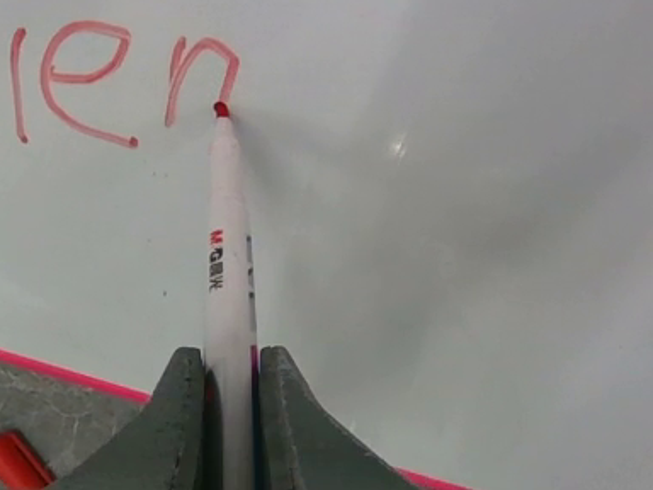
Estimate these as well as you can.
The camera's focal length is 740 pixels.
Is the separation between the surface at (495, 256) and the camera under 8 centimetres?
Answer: No
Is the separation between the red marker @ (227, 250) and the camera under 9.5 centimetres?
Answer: No
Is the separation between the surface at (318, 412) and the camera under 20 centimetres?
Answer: Yes
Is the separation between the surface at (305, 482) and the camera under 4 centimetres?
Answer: No
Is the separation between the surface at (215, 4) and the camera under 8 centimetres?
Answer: No
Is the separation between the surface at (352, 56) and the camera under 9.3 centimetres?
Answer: No
